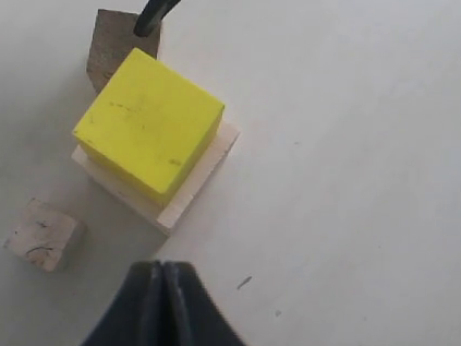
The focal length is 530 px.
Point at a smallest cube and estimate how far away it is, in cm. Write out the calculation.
Location: (46, 235)
Edges: (19, 222), (72, 251)
Apparent span = √((72 − 19)² + (251 − 222)²) = 60 px
Actual span ≈ 4.2 cm
Depth = focal length × actual span ÷ apparent span = 530 × 4.2 ÷ 60 = 37.1 cm
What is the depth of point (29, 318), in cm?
39.8
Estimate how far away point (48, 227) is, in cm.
37.3
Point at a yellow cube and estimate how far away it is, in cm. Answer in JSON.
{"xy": [149, 123], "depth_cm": 28.2}
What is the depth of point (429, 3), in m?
0.45
